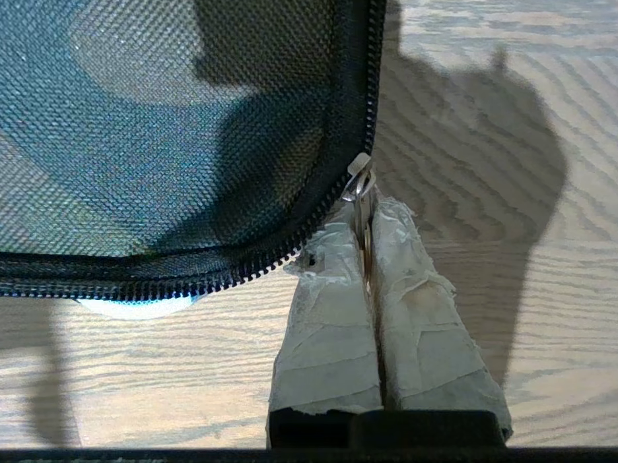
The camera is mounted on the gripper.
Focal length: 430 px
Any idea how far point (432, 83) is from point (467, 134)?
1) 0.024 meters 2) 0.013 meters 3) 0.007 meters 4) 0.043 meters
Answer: 4
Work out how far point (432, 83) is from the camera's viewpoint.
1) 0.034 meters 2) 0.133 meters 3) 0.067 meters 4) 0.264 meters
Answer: 4
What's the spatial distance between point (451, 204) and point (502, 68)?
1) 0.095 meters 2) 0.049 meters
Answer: 1
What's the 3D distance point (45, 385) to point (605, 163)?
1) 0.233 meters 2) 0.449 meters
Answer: 2
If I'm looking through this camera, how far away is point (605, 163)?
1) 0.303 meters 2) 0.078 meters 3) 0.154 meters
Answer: 1
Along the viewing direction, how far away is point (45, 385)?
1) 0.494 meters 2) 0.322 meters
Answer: 2
